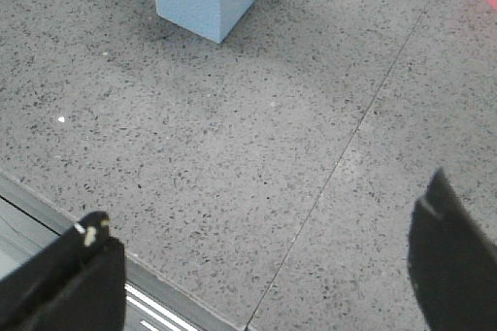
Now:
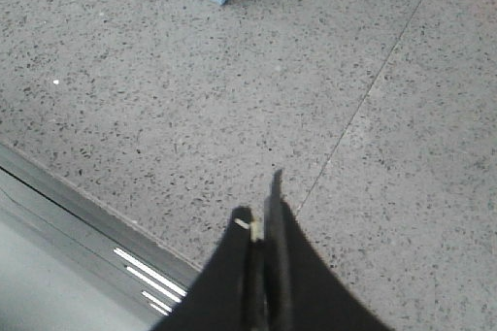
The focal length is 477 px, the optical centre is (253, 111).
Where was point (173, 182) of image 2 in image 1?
[172, 215]
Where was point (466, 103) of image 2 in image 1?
[452, 137]
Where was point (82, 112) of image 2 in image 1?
[85, 148]
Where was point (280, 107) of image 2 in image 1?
[274, 141]
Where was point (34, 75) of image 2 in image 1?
[40, 113]
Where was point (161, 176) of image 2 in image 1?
[161, 210]
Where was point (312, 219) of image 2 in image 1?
[305, 251]
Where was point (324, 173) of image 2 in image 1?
[317, 206]
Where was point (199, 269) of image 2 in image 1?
[197, 301]
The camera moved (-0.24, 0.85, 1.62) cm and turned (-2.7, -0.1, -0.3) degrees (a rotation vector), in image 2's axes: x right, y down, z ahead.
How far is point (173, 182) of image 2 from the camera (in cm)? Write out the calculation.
Same point in image 1: (172, 215)
Lens distortion: small
With the camera's turn undone = (172, 215) rotated by (2.7, 0.1, 0.3) degrees = (173, 191)
Disparity in y = 191 - 182 = 9 px, too small to triangulate
Depth ~ 28.6 cm
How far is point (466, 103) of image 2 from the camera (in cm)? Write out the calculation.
Same point in image 1: (452, 137)
Lens distortion: small
With the camera's turn undone = (452, 137) rotated by (2.7, 0.1, 0.3) degrees = (453, 116)
Disparity in x = 453 - 466 = -13 px
Pixels from centre = 453 - 253 = 200 px
Depth = (focal length * move right - pixels from centre * move ahead) / disparity = (477 * (-0.24) - 200 * 1.62) / (-13) = (-114.48 - 324) / (-13) = -438.48 / (-13) = 33.7 cm
